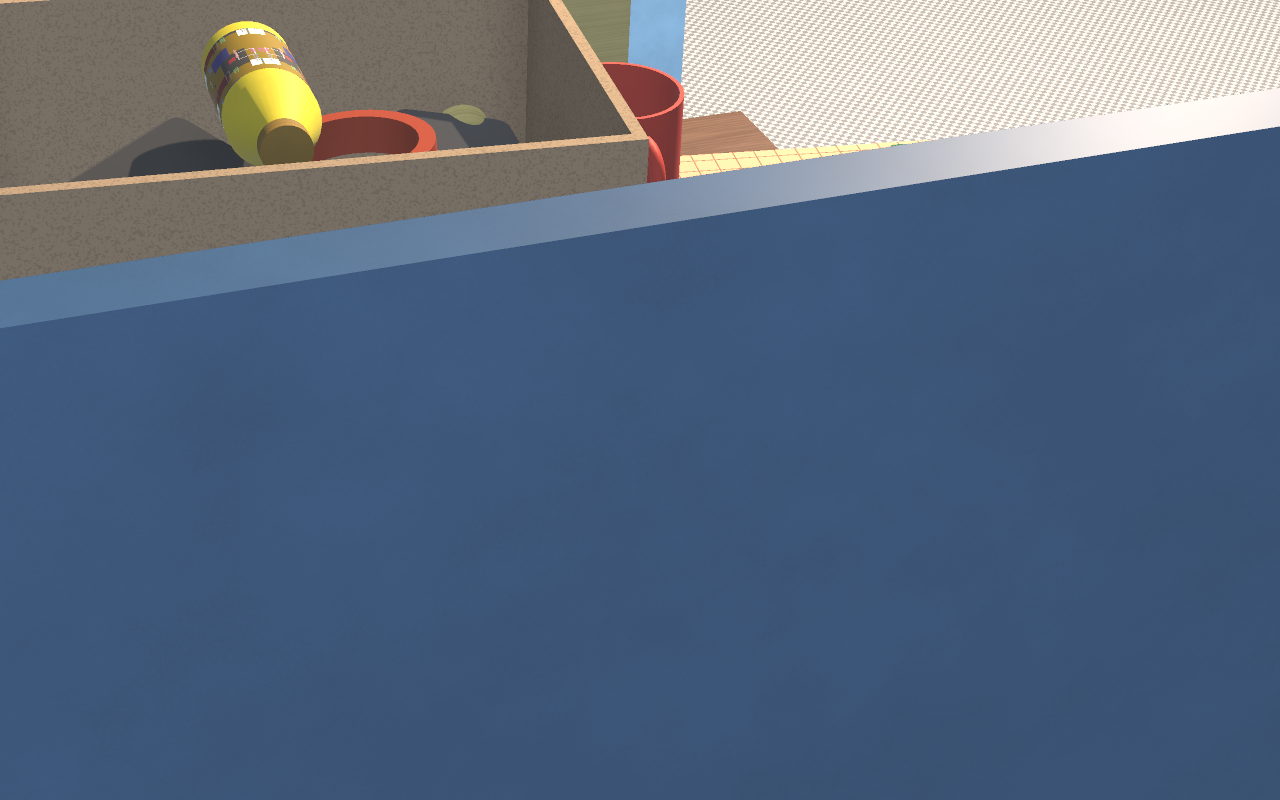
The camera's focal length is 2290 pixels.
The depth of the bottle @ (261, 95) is one hundred twenty-nine centimetres.
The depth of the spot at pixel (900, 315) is fifty-eight centimetres.
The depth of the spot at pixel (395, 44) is one hundred forty-nine centimetres.
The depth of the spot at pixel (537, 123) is one hundred fifty-one centimetres.
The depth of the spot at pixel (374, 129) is one hundred thirty-nine centimetres.
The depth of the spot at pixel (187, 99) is one hundred forty-seven centimetres.
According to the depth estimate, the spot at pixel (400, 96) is one hundred fifty-one centimetres from the camera.
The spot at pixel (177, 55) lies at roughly one hundred forty-five centimetres from the camera.
